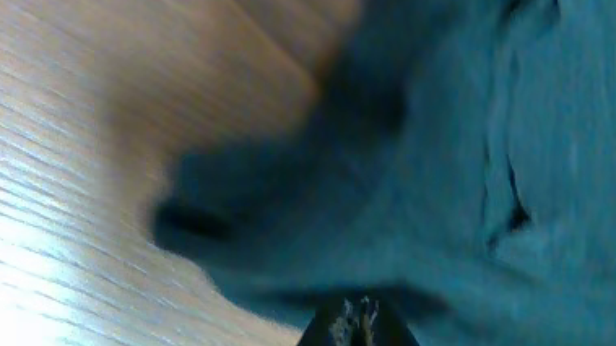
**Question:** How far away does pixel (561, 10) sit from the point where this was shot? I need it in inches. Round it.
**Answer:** Pixel (561, 10) lies at roughly 8 in from the camera.

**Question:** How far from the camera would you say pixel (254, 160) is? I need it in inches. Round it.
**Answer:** In this image, the depth of pixel (254, 160) is roughly 7 in.

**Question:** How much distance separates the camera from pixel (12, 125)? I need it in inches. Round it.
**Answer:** Seen from the camera, pixel (12, 125) lies at a depth of 6 in.

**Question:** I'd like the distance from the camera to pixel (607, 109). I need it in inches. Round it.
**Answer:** The image puts pixel (607, 109) at a depth of 8 in.

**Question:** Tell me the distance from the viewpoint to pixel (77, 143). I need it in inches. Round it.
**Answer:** In this image, the depth of pixel (77, 143) is roughly 6 in.

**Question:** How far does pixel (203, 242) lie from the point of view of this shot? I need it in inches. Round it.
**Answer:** The range from the camera to pixel (203, 242) is 6 in.

